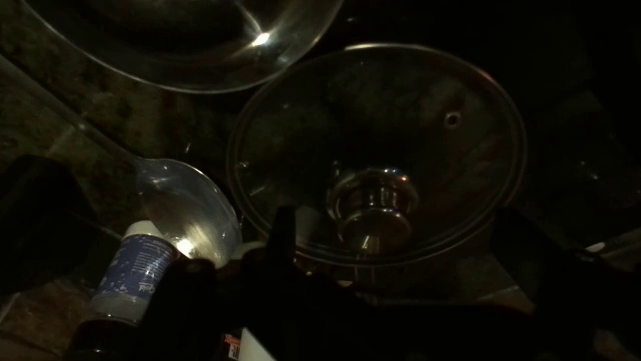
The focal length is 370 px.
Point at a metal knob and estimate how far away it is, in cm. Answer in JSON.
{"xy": [373, 200], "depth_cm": 21.6}
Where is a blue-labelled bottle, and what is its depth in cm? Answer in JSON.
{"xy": [135, 266], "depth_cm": 25.9}
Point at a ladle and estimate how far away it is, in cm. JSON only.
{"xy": [191, 210], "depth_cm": 25.6}
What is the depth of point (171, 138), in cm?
23.8
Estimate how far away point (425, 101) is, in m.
0.215
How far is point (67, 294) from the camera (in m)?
0.256
